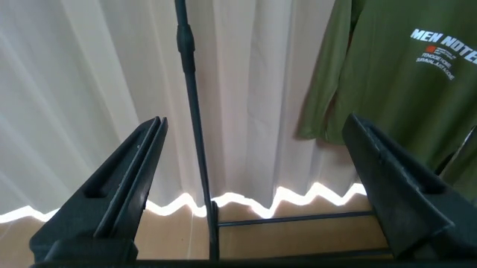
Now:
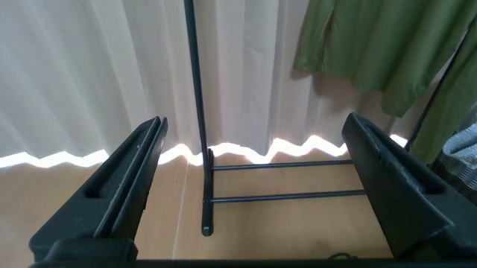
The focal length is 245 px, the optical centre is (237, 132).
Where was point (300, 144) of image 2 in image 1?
[304, 194]
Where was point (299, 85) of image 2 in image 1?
[302, 144]
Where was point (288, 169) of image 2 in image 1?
[292, 222]
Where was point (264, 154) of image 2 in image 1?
[269, 206]
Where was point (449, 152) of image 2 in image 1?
hidden
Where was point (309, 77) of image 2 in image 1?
[313, 140]
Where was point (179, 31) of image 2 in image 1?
[183, 107]
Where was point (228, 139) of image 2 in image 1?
[232, 189]
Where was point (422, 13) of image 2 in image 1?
[426, 109]
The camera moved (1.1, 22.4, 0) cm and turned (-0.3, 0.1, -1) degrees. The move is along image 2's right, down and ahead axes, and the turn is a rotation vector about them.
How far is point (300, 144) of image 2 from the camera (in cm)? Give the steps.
Match in image 1: (304, 194)
Lens distortion: small
With the camera's turn undone = (304, 194) rotated by (0.3, -0.1, 1) degrees = (302, 194)
Disparity in y = 194 - 144 = 50 px
Pixels from centre = 194 - 132 = 62 px
Depth = (focal length * move down - pixels from centre * move ahead) / disparity = (245 * 22.4 - 62 * 0) / 50 = (5488 - 0) / 50 = 5488 / 50 = 109.8 cm
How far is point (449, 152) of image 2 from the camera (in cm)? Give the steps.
Match in image 1: hidden, so can't triangulate
Depth ≈ 65.2 cm
